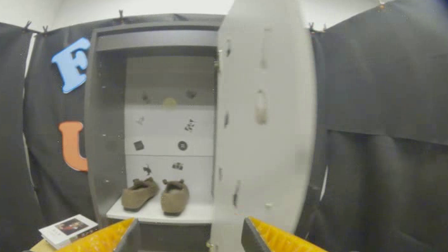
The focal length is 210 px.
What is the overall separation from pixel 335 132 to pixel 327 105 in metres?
0.219

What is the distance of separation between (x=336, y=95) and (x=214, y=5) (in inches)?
42.74

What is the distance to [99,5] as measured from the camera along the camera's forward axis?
1.124 metres

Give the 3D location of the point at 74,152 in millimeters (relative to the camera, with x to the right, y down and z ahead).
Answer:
(-942, 171, 1059)

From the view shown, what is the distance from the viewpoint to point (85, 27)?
1067 mm

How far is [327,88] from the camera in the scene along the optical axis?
1.335m

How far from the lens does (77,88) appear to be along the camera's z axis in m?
1.075

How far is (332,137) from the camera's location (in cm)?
131.7

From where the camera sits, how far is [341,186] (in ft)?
3.908

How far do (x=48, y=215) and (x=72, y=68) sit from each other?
127.5 cm

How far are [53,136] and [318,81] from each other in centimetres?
185.6

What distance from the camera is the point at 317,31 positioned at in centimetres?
129.8

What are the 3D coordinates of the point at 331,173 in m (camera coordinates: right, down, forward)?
(0.775, 0.351, 1.300)

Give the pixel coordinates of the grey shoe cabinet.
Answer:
[107,120]

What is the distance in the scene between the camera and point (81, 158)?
1.068m
